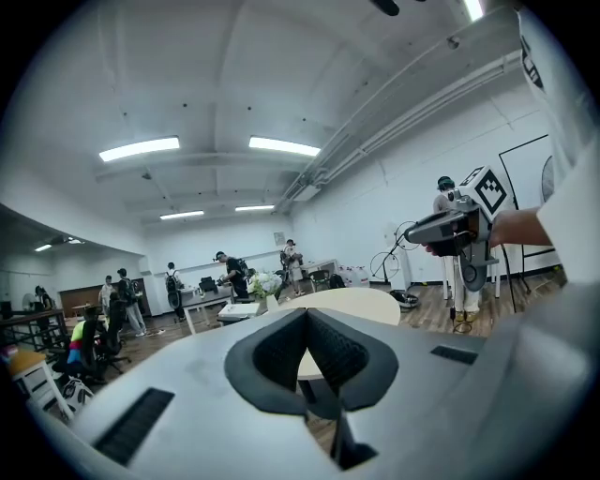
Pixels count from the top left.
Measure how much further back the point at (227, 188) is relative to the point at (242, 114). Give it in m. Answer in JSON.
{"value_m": 1.81}
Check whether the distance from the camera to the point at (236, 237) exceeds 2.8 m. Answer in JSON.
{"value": true}
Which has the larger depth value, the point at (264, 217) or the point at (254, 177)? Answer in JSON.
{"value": "point at (264, 217)"}
